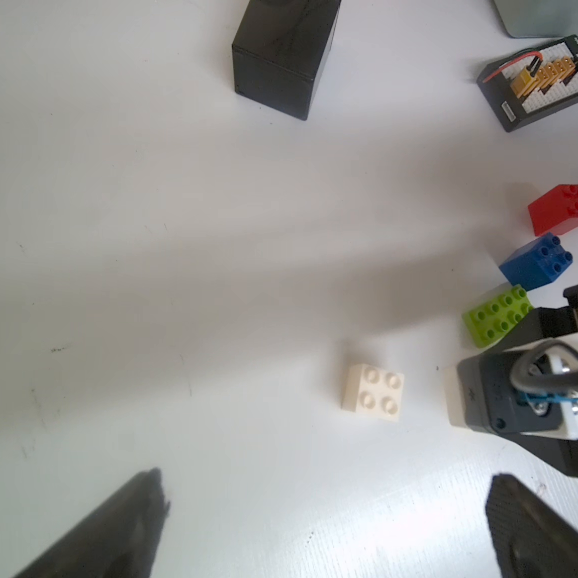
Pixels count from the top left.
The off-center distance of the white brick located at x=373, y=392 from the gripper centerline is 3.2 cm right.
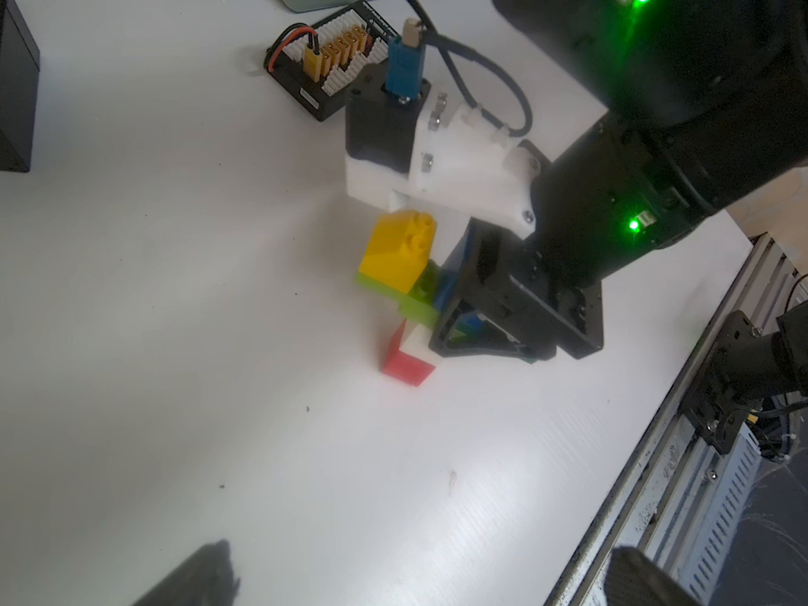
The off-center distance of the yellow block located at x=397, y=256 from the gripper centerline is 1.3 cm left.
